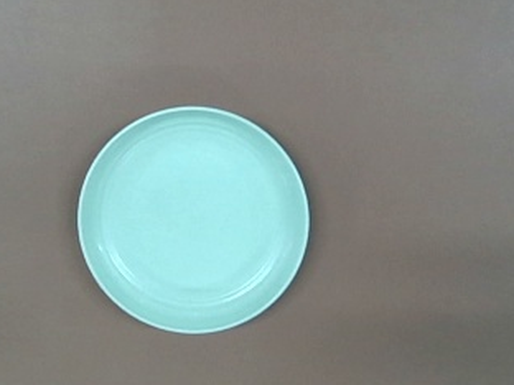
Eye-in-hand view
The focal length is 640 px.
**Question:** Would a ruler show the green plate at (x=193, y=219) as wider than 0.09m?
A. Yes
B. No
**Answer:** A. Yes

